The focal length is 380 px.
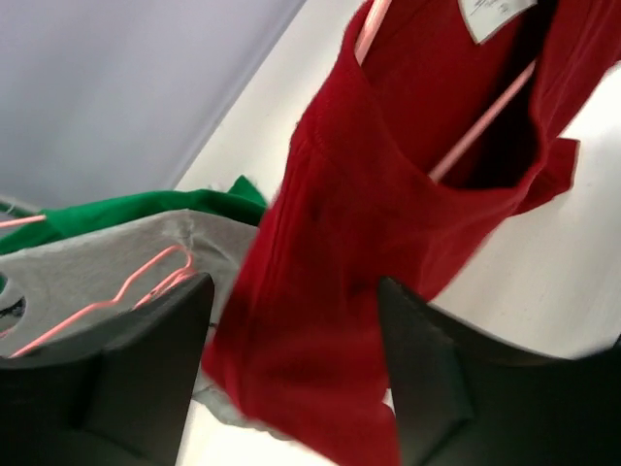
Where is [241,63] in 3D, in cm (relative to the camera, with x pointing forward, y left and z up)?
(76.7, 13.4, 35.6)

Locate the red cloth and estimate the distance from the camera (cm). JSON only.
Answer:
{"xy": [329, 321], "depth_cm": 14.7}

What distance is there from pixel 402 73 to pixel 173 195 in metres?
0.250

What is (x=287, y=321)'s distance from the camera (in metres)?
0.142

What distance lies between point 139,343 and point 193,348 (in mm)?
42

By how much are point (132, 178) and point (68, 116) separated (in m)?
0.153

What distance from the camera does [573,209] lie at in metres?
0.466

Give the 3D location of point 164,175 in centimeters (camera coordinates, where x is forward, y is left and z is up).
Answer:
(75.0, 28.2, 12.6)

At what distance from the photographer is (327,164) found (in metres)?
0.126

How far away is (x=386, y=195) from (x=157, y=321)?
3.31 inches

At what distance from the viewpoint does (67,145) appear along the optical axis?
0.591 metres

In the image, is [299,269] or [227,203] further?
[227,203]

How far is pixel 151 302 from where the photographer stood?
110 mm

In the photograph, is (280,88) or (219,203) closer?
(219,203)

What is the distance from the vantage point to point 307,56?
72.8 centimetres

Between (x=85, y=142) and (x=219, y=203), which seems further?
(x=85, y=142)

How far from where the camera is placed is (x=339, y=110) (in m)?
0.122

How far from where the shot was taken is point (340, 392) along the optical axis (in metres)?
0.160
